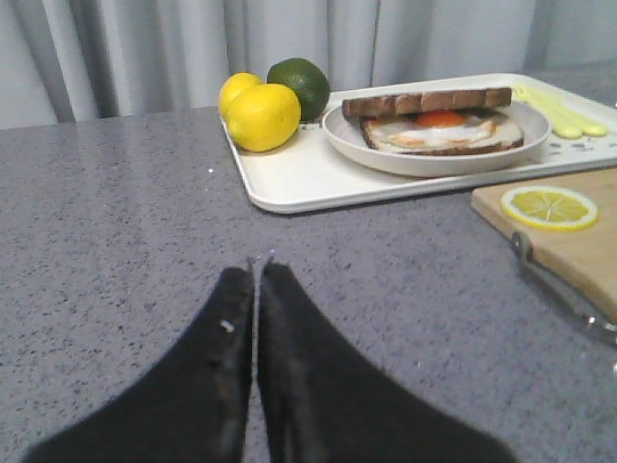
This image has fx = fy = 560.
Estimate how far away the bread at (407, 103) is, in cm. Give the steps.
Physical span ≈ 15.4 cm
Endpoints: (342, 109), (511, 95)
Apparent span = sqrt((511 - 342)^2 + (109 - 95)^2) = 170 px
Distance from the camera = focal length * physical span / apparent span = 560 * 15.4 / 170 = 50.7 cm
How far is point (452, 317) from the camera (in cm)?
31.5
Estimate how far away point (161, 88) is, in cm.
73.1
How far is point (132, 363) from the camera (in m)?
0.30
